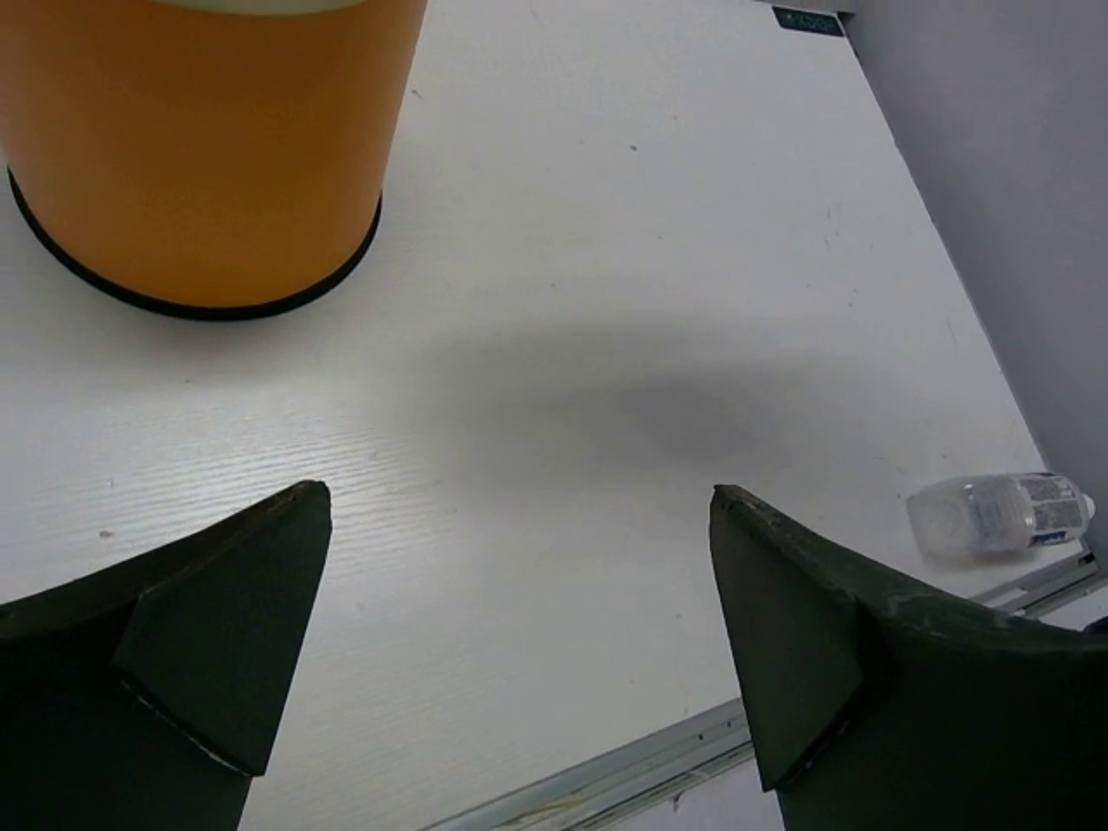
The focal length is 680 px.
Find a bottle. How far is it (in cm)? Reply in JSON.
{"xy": [963, 518], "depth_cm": 59.7}
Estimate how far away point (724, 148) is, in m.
0.687
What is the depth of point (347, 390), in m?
0.461
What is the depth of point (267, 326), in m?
0.455
